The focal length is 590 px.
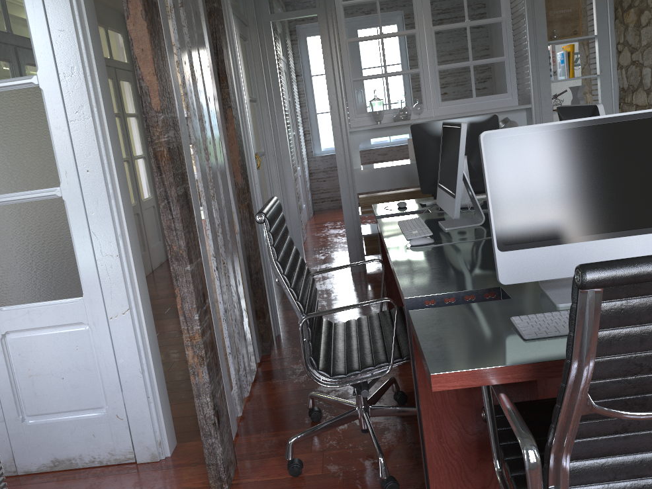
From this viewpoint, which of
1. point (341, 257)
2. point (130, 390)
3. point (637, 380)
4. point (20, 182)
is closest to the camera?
point (637, 380)

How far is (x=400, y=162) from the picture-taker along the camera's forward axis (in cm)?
503

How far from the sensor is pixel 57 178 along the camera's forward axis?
7.48ft

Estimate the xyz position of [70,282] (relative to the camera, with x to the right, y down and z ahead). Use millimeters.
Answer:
(-1027, 153, 2371)

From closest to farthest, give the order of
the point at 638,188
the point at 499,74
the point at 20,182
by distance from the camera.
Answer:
1. the point at 638,188
2. the point at 20,182
3. the point at 499,74

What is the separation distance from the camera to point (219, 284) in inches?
103

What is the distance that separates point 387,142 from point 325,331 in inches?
257

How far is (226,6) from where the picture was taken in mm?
3341

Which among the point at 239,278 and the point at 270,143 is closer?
the point at 239,278

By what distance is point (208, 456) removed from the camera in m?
2.19

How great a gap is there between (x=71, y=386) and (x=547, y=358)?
1.96m

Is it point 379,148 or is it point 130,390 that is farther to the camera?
point 379,148

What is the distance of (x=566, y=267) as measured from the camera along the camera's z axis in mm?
1570

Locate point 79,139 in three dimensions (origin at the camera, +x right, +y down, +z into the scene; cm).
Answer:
(-94, -40, 222)

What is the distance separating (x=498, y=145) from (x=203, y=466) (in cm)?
173

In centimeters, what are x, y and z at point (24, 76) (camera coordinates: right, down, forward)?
(-114, -64, 220)

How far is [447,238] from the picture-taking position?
8.29 feet

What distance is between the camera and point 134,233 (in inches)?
94.3

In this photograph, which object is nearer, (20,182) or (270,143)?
(20,182)

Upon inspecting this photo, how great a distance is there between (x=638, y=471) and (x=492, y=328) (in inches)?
17.6

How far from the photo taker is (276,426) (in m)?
2.65

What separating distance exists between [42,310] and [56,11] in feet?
3.81

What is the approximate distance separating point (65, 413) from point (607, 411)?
7.20ft
